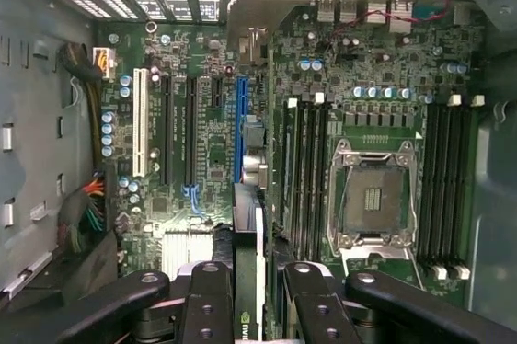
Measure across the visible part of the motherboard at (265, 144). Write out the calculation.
Real size ~ 31.4 cm
Edge pixels: (102, 131), (471, 161)
Size in pixels = sqrt((471 - 102)**2 + (161 - 131)**2) = 370 px
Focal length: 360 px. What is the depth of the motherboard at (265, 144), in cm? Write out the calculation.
Depth = focal length * real size / size in pixels = 360 * 31.4 / 370 = 30.6 cm
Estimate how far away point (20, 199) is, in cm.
19.2
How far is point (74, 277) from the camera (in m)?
0.206
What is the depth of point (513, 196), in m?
0.277
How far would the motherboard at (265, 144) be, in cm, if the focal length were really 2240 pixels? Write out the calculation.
Depth = focal length * real size / size in pixels = 2240 * 31.4 / 370 = 190.1 cm
